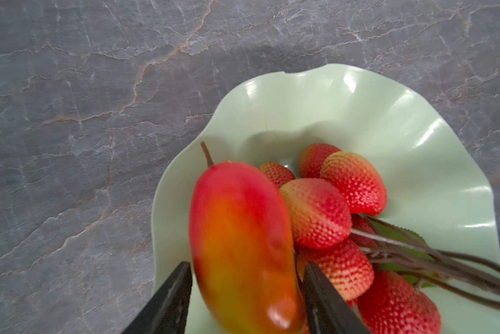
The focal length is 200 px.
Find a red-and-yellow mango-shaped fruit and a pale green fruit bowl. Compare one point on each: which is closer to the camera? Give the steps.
Red-and-yellow mango-shaped fruit: pixel (239, 222), depth ≈ 8.2 cm
Pale green fruit bowl: pixel (338, 105), depth ≈ 14.8 cm
Comparison: 8.2 < 14.8
Closer: red-and-yellow mango-shaped fruit
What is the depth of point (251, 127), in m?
0.142
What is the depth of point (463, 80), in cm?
22.0
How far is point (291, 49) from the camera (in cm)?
20.4
